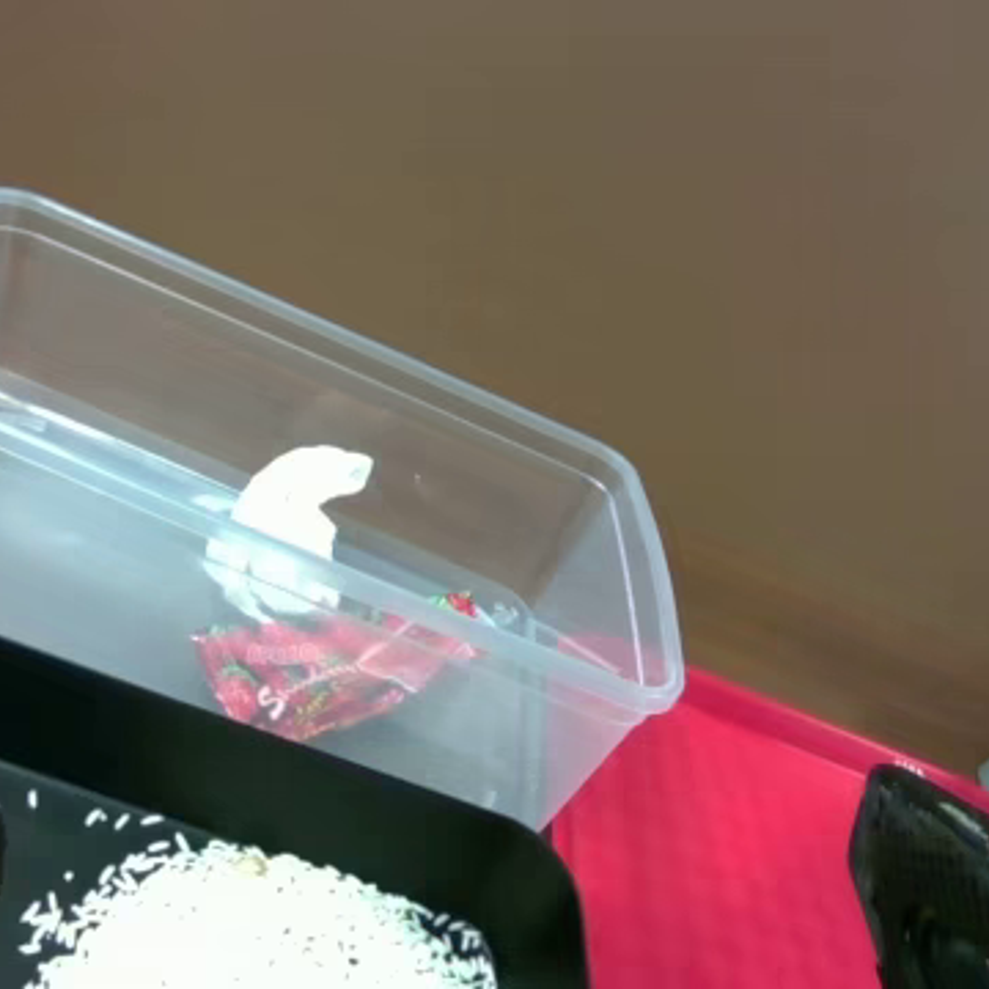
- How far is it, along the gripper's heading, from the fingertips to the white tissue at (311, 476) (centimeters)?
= 27.4
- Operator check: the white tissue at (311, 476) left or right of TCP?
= left
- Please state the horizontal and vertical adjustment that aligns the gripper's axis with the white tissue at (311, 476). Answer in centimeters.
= 5.0 to the left, 8.7 down
